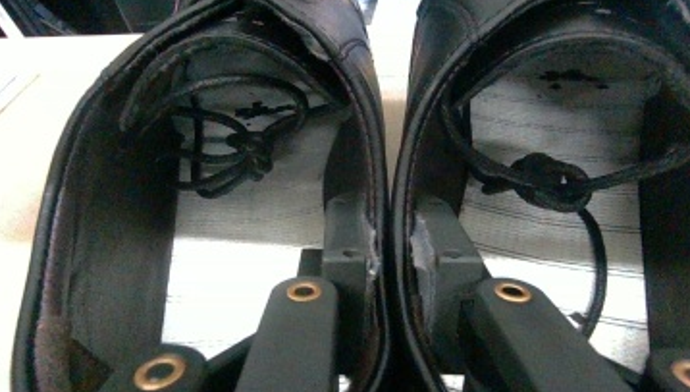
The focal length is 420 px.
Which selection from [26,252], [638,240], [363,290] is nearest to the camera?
[363,290]

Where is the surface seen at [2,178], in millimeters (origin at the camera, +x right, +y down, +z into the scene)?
(-232, -12, 281)

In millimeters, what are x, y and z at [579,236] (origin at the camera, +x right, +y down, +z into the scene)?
(114, 20, 204)

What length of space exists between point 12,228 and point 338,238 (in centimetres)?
25.8

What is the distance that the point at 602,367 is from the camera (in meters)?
0.06

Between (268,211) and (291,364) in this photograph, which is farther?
(268,211)

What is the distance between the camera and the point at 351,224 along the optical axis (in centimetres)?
9.4

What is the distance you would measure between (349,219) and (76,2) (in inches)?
55.40

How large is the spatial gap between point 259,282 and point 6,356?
0.12 m

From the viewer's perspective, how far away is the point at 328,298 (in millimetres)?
72

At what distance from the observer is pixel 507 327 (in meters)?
0.06

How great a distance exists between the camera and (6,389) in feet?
0.61

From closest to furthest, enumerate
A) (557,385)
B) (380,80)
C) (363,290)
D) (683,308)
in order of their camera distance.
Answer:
(557,385) < (363,290) < (683,308) < (380,80)

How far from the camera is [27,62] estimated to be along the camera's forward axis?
0.38m

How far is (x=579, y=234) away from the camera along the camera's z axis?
0.20 meters

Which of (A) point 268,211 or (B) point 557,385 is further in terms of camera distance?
(A) point 268,211

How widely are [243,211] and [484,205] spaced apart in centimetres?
12.6

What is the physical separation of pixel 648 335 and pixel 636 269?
0.03 meters

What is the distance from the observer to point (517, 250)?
0.671 ft

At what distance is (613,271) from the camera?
194 mm

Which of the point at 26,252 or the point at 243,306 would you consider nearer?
the point at 243,306

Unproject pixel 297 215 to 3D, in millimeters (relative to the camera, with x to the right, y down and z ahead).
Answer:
(-26, 11, 227)

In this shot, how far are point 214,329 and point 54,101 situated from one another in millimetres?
262
